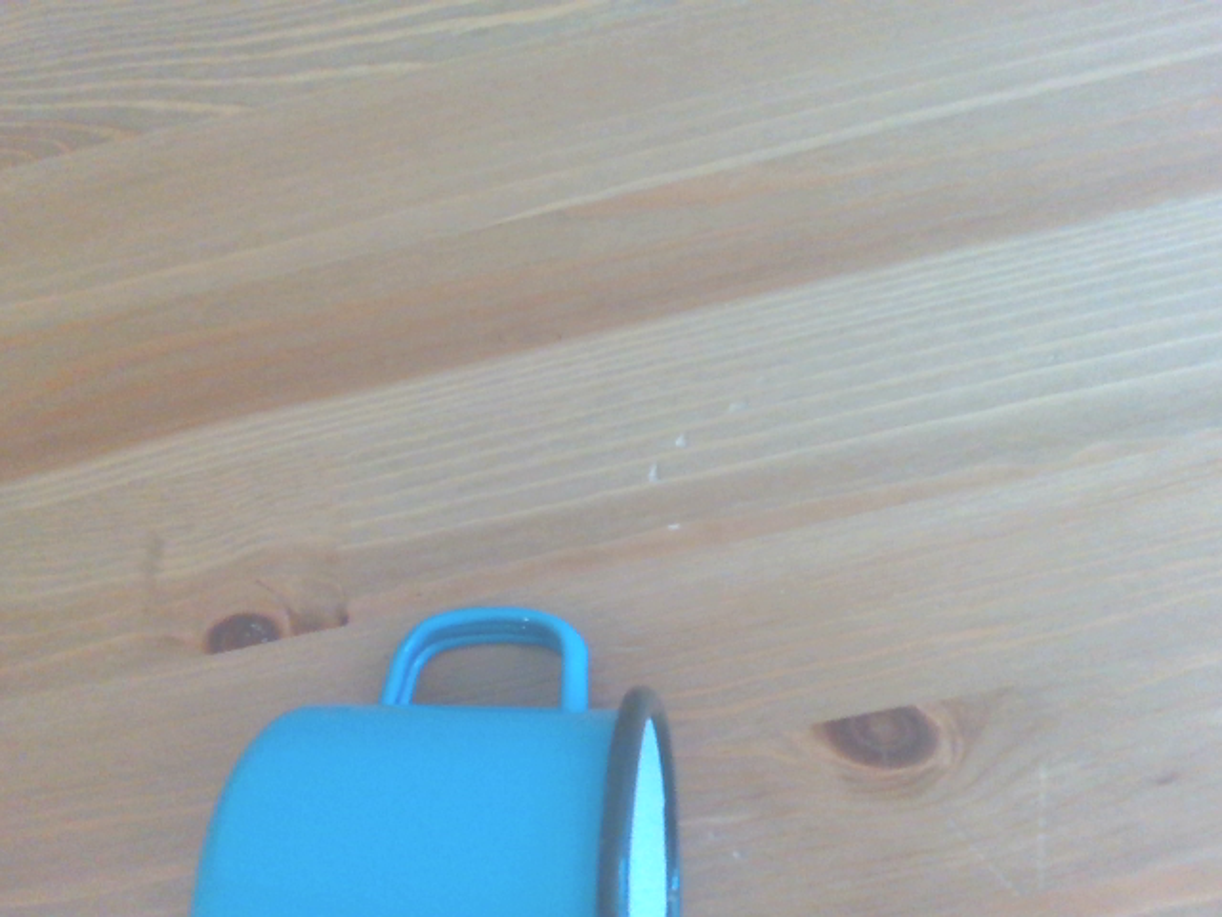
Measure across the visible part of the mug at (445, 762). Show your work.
Actual span ≈ 9.0 cm
Endpoints: (239, 762), (673, 762)
Apparent span = 673 - 239 = 434 px
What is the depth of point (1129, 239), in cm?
28.2
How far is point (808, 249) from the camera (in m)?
0.29
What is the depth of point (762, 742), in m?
0.28
